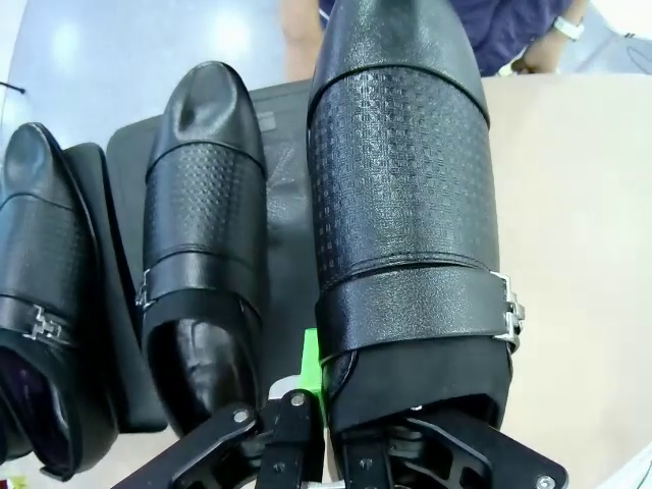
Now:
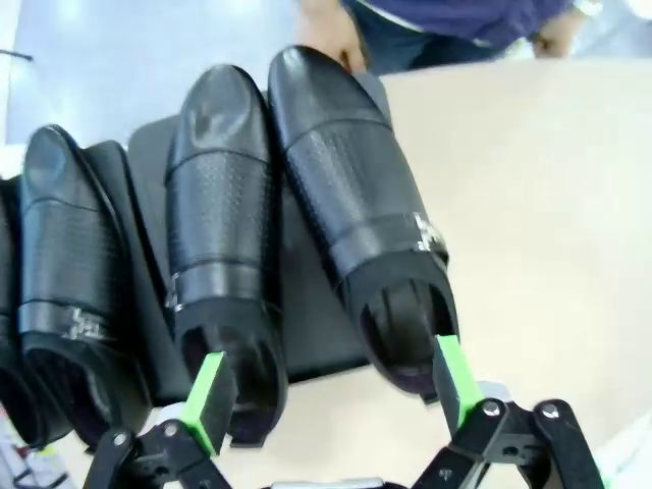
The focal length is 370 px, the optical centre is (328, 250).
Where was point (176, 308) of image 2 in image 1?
[145, 305]
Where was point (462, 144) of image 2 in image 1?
hidden
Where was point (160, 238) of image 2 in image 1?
[134, 243]
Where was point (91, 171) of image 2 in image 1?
[69, 170]
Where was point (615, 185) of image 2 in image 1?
[607, 201]
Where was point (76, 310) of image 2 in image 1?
[40, 309]
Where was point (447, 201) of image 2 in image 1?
hidden
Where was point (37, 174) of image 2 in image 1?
[15, 170]
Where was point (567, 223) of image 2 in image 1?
[562, 240]
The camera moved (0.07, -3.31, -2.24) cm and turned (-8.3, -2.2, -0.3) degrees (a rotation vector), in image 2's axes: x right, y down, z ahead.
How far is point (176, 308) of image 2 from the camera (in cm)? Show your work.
In image 1: (145, 305)
Lens distortion: too large to triangulate
Depth by eye ≈ 21.5 cm
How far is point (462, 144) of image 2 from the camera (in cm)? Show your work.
In image 1: hidden, so can't triangulate
Depth by eye ≈ 39.1 cm
